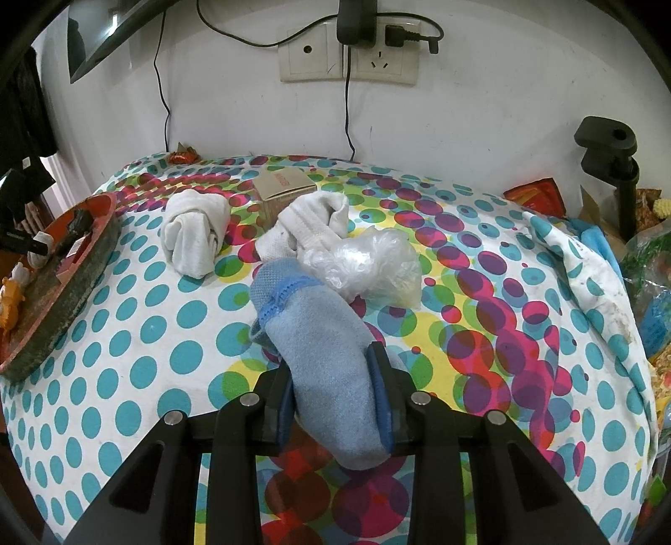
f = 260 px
Input: Quick sanity check: the point at <329, 109> more than 45 centimetres out from the camera? Answer yes or no.
Output: no
Input: Quick one: depth of the point at <344, 225>? Write numbers in words.
Output: seventeen centimetres
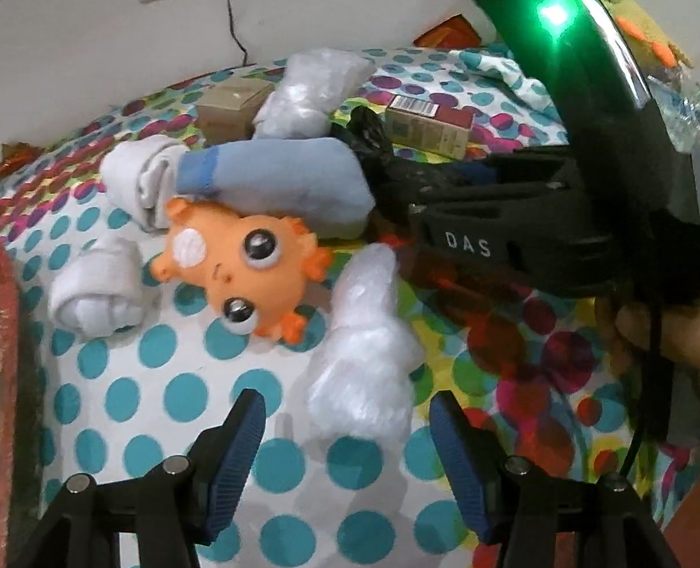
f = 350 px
Input: Quick sanity check: the point at <113, 197> more than 10 centimetres out from the camera? Answer yes or no.
Output: yes
Input: Quick one: depth of the point at <563, 364>? Write numbers in words.
Output: sixteen centimetres
